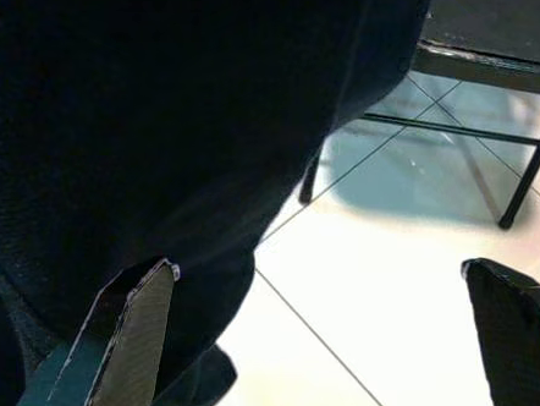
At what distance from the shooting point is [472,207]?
98.9cm

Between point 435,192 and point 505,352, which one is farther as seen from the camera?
point 435,192

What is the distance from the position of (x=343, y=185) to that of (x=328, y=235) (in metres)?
0.116

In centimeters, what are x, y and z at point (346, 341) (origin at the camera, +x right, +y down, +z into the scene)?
(13.0, 23.7, 83.1)

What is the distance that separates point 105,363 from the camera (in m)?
0.072

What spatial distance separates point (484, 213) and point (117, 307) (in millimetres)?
1018

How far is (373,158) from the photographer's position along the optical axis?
1.002 m

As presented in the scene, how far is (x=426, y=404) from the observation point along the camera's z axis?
806mm

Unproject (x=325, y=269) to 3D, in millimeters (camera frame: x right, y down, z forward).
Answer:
(100, 120, 883)

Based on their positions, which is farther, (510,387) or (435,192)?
(435,192)

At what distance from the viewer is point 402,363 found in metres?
0.830

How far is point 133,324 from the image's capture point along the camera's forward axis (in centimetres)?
8.2

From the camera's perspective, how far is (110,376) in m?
0.073

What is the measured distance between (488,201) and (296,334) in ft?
1.637

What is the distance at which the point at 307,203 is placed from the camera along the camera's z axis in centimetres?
93.7

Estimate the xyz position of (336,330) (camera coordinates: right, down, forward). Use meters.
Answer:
(0.114, 0.219, 0.836)

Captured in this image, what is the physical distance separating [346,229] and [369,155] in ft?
0.576

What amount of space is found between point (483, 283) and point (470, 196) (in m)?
0.976

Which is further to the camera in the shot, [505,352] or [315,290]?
[315,290]

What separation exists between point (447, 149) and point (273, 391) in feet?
2.058

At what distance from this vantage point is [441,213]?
95.9cm
